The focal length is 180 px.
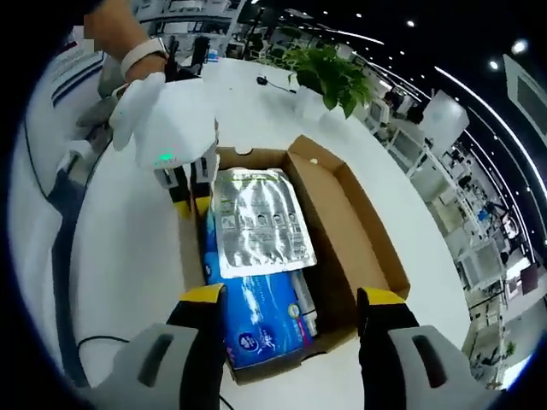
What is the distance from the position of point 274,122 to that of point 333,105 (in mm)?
228

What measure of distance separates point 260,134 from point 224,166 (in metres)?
0.247

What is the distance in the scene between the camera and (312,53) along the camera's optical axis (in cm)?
46.7

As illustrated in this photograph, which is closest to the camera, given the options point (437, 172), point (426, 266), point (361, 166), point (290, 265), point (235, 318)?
point (235, 318)

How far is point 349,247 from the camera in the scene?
0.248 meters

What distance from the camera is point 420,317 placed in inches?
11.65

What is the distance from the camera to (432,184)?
7.260 feet

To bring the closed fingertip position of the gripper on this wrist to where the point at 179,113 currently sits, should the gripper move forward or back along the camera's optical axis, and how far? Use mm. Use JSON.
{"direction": "back", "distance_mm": 24}

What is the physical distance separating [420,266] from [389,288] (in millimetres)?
250

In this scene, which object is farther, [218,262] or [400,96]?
[400,96]

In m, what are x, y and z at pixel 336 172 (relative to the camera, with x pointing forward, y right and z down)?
(0.394, 0.116, -0.079)

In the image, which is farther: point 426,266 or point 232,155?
point 426,266

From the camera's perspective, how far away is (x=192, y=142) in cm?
11.8

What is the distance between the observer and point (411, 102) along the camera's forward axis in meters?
3.766

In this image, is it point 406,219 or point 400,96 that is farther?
point 400,96

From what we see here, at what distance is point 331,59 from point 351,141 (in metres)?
0.370

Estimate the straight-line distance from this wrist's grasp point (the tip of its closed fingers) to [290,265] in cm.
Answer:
8.1

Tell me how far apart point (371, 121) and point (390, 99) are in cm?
71.2

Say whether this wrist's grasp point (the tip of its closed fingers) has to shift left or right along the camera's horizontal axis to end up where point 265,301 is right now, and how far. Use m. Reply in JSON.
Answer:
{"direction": "left", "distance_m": 0.033}

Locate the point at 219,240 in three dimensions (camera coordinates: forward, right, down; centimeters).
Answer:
(19.6, -7.6, 3.8)

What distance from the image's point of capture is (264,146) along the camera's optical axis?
0.443m

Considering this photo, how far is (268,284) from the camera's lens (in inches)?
7.38

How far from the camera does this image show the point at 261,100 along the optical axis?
0.640 metres

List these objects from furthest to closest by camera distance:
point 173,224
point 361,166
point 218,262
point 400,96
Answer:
point 400,96 → point 361,166 → point 173,224 → point 218,262

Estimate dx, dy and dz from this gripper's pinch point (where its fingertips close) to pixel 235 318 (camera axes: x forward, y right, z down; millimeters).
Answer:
(23, -61, 55)

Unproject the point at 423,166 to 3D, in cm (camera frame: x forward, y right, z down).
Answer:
(221.7, 221.4, -66.6)

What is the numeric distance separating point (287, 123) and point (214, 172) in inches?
18.12
